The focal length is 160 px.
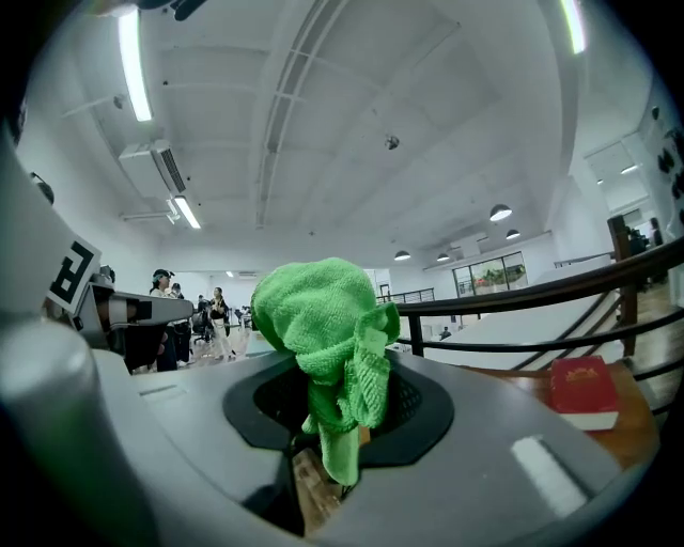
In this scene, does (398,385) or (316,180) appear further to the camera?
(316,180)

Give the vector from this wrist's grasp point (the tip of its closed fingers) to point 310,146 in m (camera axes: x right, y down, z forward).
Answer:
(-0.539, -2.054, 2.190)

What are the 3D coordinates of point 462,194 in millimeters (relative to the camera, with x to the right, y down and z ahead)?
(3207, -1941, 3555)

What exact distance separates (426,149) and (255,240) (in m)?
4.573

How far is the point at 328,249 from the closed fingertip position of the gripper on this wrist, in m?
4.744

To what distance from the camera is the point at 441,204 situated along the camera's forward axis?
13.146 feet

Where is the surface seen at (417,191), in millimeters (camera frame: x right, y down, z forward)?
(1834, -1863, 3580)

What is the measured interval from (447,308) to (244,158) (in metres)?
3.228

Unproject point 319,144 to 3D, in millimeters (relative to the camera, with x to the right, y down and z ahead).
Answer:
(-402, -2026, 2283)

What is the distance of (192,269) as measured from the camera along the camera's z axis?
129.81 inches

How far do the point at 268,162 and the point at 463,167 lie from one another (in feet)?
12.884

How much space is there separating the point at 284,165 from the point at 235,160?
0.859 m

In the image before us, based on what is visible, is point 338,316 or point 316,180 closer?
point 338,316

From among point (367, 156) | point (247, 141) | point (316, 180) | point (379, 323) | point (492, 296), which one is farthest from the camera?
point (316, 180)

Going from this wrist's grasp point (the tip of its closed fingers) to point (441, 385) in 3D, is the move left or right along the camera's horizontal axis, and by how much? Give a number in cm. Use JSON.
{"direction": "right", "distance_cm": 4.9}

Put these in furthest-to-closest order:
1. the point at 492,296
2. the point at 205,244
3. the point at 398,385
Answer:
the point at 205,244, the point at 492,296, the point at 398,385

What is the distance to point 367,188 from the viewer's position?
137.14 inches

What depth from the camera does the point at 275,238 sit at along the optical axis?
14.133ft

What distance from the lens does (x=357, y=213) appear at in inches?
172.12

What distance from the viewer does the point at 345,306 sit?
0.084 meters

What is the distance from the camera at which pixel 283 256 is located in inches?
172.01

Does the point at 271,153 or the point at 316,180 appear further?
the point at 316,180

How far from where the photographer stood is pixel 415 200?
12.793 feet

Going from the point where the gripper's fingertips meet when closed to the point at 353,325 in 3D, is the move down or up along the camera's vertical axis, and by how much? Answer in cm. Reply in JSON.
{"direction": "up", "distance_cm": 2.1}

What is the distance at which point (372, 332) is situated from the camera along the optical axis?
0.279ft

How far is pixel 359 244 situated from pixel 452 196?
3.090 m

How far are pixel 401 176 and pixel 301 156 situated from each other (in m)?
2.105
